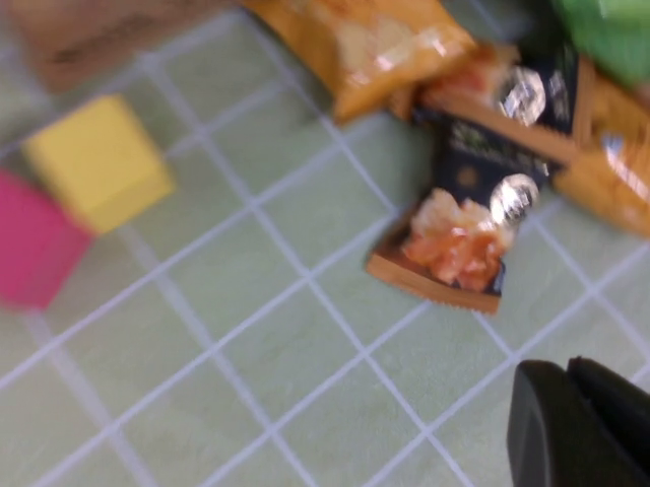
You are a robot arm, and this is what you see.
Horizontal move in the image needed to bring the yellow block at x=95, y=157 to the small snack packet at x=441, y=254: right.
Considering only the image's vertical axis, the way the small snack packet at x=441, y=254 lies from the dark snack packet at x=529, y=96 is down.
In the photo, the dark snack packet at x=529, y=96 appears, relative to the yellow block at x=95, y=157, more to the right.
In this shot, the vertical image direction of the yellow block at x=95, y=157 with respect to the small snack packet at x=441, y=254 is up.
